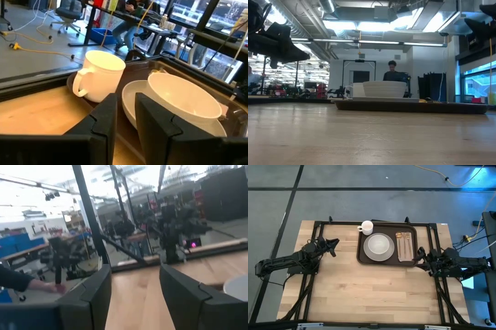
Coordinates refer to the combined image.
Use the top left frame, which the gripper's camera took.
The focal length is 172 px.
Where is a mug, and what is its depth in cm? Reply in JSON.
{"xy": [101, 74], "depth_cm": 32.5}
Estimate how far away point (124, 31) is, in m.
3.151
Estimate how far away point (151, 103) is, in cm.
8.7
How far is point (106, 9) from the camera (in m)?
2.365
